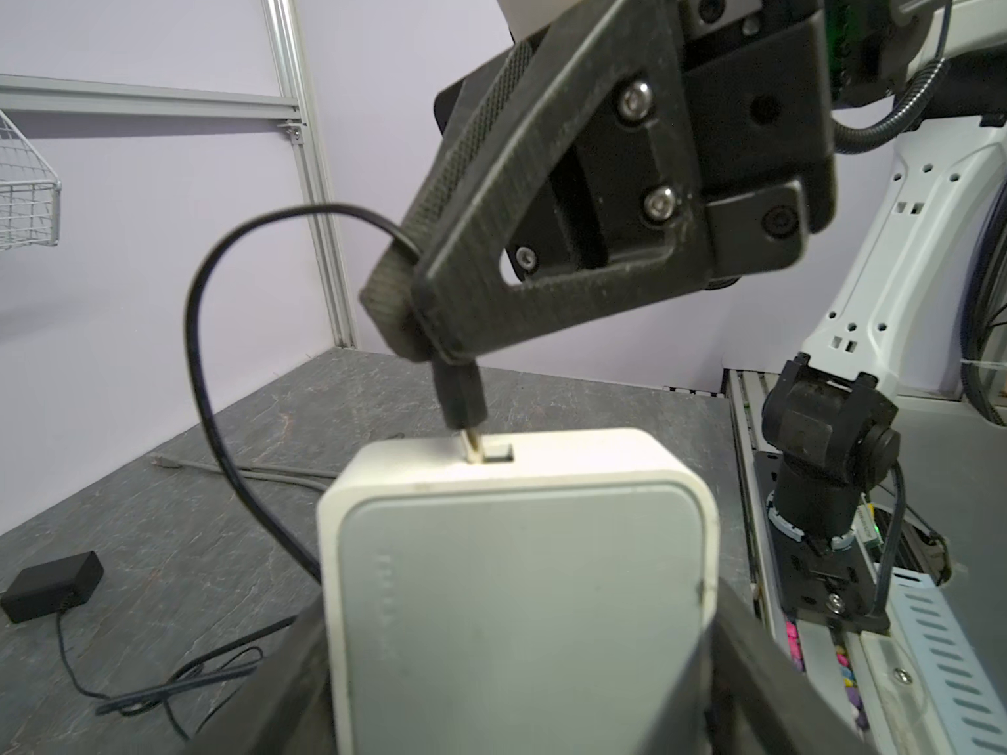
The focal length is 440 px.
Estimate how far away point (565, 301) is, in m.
0.09
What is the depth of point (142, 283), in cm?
58.4
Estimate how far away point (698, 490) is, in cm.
7.7
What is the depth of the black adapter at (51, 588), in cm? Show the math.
Physical size ≈ 4.0 cm
Edge pixels: (45, 563), (58, 611)
Apparent size = sqrt((58 - 45)^2 + (611 - 563)^2) = 50 px
Depth = focal length * physical size / apparent size = 440 * 4.0 / 50 = 35.2 cm
